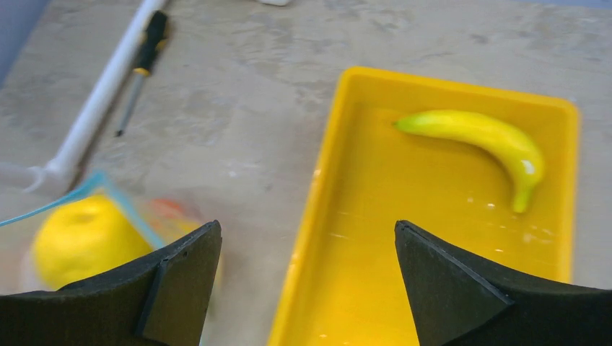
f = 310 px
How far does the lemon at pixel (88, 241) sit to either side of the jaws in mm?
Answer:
147 mm to the left
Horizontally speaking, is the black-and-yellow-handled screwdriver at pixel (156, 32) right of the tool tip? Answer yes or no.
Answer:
no
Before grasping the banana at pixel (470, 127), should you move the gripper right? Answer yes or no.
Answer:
yes
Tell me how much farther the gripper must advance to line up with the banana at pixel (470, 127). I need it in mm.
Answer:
171 mm
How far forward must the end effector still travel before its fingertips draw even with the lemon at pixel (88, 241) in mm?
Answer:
29 mm
